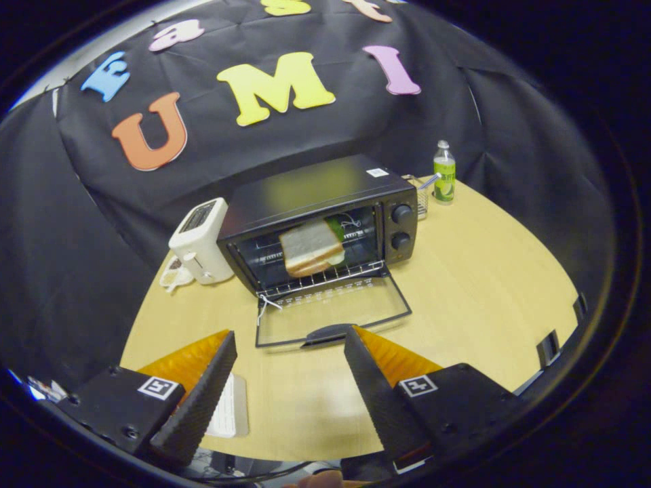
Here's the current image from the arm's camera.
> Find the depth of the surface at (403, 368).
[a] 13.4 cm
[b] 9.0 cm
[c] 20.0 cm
b
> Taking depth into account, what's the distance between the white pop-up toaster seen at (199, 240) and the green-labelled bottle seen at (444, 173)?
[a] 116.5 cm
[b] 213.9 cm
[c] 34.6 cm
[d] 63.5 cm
d
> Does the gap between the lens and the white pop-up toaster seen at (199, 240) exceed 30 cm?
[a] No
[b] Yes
b
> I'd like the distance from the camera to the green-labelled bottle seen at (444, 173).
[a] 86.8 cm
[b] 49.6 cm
b
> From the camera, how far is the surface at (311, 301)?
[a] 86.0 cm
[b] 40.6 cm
b
